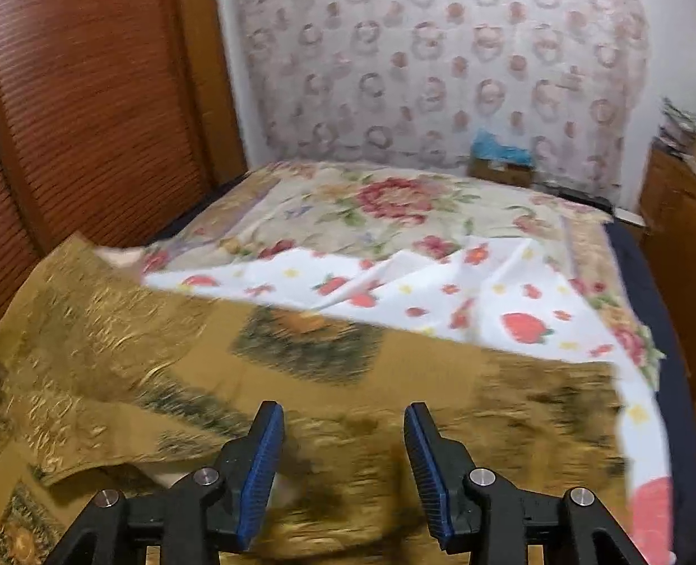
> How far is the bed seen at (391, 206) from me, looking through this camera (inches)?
~46.7in
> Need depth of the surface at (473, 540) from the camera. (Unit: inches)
~2.3in
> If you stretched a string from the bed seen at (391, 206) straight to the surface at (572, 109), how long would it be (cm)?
~114.7cm
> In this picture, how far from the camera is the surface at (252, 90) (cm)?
~183.2cm
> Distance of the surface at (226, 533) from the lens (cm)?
~5.6cm
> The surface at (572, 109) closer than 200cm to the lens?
Yep
